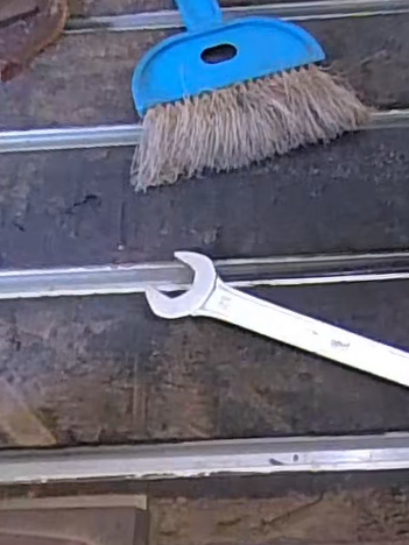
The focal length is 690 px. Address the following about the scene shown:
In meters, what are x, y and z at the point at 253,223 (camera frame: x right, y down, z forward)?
(0.029, -0.029, 0.399)

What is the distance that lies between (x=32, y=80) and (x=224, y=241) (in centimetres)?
18.0

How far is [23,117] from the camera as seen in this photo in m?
0.45

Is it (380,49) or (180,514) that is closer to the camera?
(180,514)

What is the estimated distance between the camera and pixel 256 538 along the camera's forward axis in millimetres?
328

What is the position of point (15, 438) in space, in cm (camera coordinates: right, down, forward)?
(-9.5, 8.3, 35.8)

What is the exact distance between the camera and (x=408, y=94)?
428 mm

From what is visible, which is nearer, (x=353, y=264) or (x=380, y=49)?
(x=353, y=264)

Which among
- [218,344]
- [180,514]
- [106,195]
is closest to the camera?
[180,514]

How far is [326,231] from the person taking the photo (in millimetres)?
392

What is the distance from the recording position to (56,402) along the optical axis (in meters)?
0.36

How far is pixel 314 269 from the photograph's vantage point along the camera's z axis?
0.39 metres

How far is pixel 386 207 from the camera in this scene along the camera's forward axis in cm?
39.4

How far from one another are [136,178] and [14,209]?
76mm

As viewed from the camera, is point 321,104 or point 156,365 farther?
point 321,104

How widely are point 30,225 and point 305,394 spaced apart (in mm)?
186

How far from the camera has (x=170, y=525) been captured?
0.33 metres

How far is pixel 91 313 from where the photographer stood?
380 millimetres

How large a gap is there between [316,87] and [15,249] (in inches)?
8.02

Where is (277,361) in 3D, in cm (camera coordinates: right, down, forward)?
(3.8, 4.6, 36.0)

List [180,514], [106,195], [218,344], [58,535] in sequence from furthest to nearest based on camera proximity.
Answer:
[106,195] > [218,344] > [180,514] > [58,535]

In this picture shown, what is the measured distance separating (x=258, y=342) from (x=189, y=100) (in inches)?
6.16

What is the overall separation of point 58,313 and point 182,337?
70 mm
